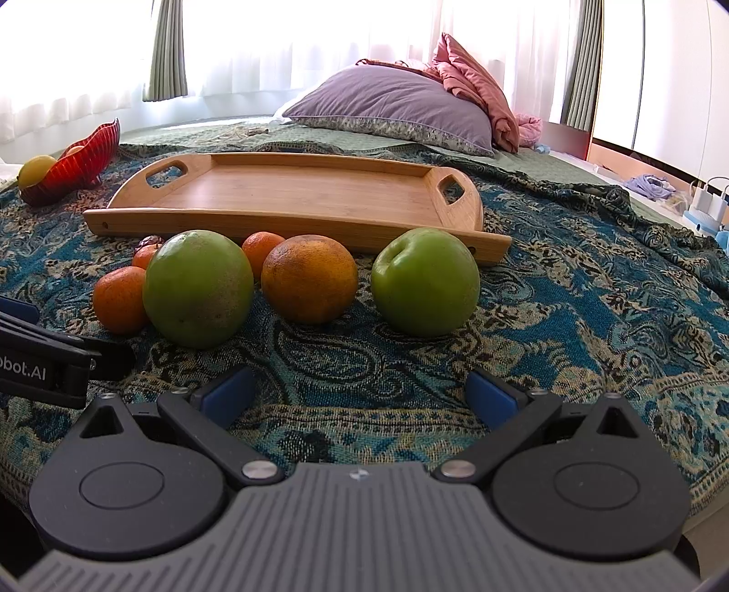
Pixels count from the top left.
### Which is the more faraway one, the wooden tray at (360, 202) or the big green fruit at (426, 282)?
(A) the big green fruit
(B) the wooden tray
B

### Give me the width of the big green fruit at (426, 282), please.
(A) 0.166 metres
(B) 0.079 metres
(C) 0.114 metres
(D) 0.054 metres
D

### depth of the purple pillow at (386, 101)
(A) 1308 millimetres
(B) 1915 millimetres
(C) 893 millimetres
C

